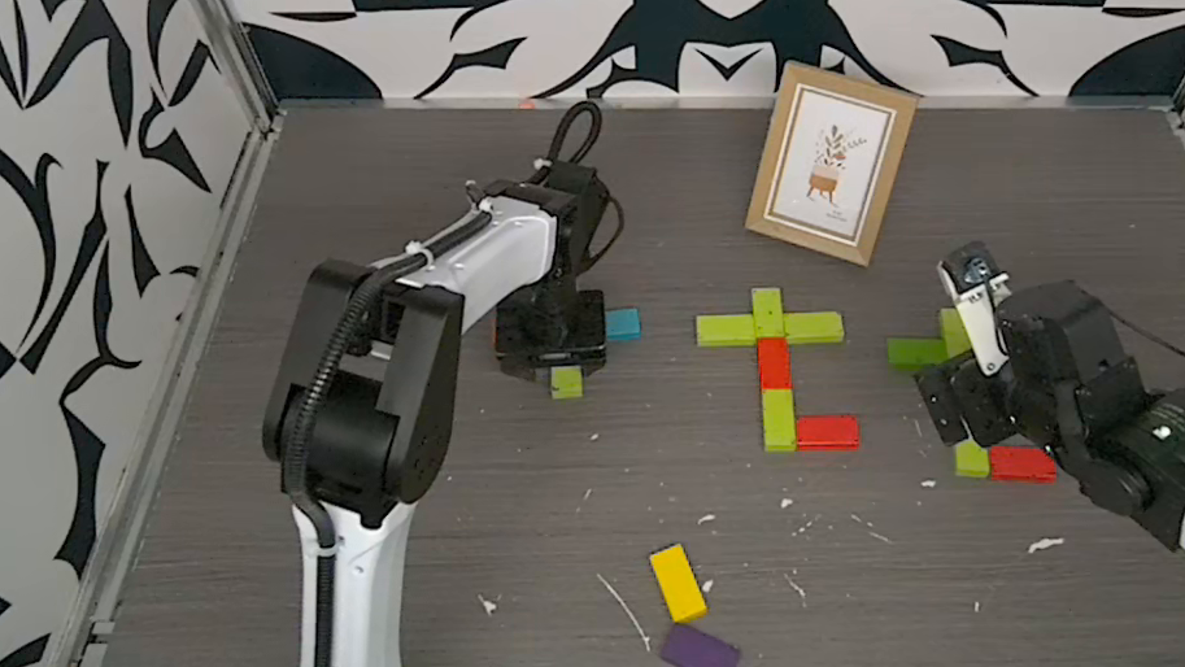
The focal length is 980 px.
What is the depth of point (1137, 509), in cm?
56.0
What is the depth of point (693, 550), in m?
0.882
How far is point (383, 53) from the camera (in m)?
1.216
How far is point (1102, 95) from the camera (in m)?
1.274
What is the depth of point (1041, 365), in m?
0.624
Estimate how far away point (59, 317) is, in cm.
88.9
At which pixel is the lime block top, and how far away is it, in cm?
(711, 331), 101.1 cm
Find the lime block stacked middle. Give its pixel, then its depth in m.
(770, 315), 1.025 m
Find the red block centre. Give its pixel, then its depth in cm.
(774, 361), 99.8 cm
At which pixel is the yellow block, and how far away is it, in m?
(676, 578), 0.859 m
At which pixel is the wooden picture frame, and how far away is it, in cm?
(832, 153), 105.5 cm
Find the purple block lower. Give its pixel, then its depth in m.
(695, 649), 0.836 m
